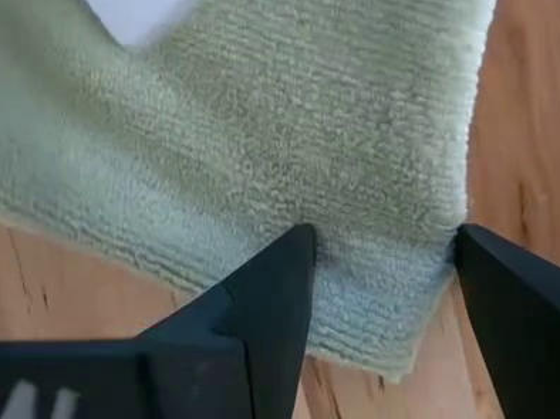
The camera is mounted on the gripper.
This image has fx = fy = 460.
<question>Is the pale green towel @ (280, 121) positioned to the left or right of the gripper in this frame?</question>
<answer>Left</answer>
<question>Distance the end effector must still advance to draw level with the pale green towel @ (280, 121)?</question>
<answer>0.8 cm</answer>
